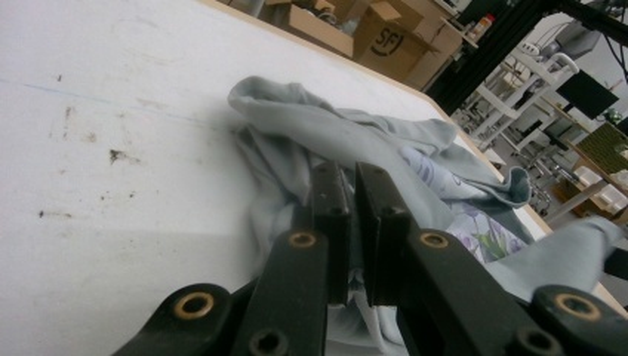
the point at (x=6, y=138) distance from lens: 131 mm
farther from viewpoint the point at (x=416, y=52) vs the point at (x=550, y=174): the point at (x=550, y=174)
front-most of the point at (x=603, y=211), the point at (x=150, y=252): the point at (x=150, y=252)
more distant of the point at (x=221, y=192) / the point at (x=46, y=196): the point at (x=221, y=192)
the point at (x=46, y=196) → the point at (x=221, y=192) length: 73 mm
